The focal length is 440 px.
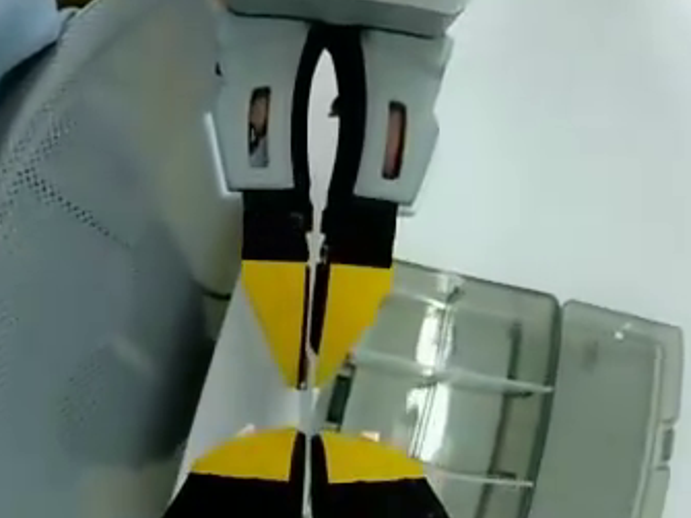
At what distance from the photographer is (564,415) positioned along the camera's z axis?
22.4cm

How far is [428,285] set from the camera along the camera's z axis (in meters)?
0.247

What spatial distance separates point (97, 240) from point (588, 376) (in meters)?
0.305

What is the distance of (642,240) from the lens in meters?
0.295

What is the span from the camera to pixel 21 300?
186 millimetres

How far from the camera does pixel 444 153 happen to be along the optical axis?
0.317 m

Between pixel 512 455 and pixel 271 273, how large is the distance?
0.189 meters

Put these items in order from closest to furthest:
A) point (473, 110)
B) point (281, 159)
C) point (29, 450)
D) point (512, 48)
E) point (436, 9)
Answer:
point (436, 9) → point (281, 159) → point (29, 450) → point (473, 110) → point (512, 48)

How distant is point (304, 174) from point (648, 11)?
598 mm

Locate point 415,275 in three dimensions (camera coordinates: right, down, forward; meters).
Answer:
(0.039, 0.009, 0.242)

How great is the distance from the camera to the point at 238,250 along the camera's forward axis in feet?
1.032

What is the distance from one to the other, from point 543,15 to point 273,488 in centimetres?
49.5

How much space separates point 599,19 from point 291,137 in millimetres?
479

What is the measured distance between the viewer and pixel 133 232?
24.4cm

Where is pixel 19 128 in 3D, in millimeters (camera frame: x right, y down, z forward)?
(-162, -64, 167)

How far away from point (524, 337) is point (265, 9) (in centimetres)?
23.7

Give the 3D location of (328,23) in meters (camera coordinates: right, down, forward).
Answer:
(-0.004, -0.076, 0.126)

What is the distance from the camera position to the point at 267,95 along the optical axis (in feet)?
0.428

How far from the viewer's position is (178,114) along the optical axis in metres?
0.251

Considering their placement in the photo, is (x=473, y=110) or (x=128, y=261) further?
(x=473, y=110)

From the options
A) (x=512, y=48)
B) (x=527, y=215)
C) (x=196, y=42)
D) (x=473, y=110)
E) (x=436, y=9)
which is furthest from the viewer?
(x=512, y=48)

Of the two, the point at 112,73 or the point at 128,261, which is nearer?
the point at 112,73

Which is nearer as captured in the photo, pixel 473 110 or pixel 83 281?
pixel 83 281
